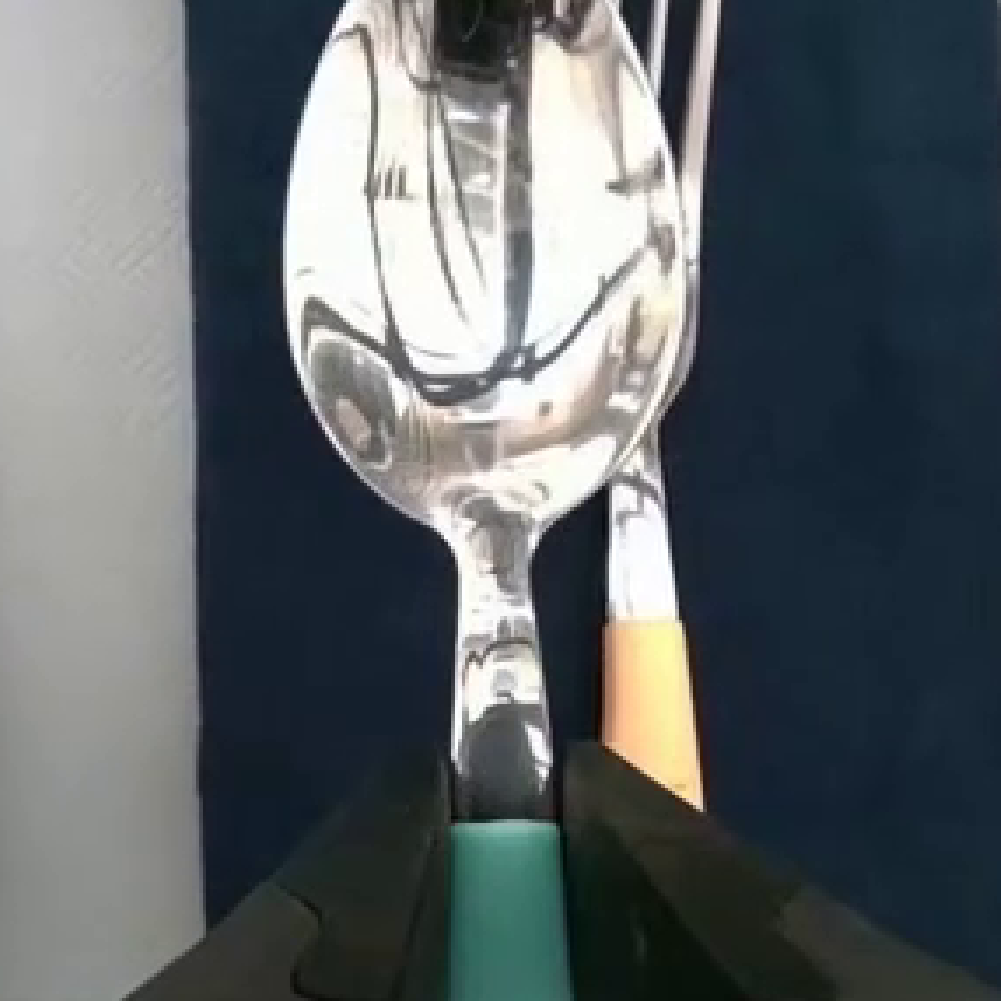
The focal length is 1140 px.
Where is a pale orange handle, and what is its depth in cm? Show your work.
Position in the image: (649, 642)
Edges: (602, 719), (692, 710)
Size in pixels = √((692 - 602)² + (719 - 710)²) = 90 px
True size ≈ 1.3 cm
Depth = focal length × true size / size in pixels = 1140 × 1.3 / 90 = 16.5 cm
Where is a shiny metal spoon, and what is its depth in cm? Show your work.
Position in the image: (484, 197)
Edges: (306, 388), (670, 388)
Size in pixels = 670 - 306 = 364 px
True size ≈ 3.6 cm
Depth = focal length × true size / size in pixels = 1140 × 3.6 / 364 = 11.3 cm
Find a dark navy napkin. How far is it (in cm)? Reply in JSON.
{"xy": [841, 428], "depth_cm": 16.5}
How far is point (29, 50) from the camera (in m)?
0.16
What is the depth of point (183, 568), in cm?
15.9
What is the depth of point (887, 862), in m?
0.16
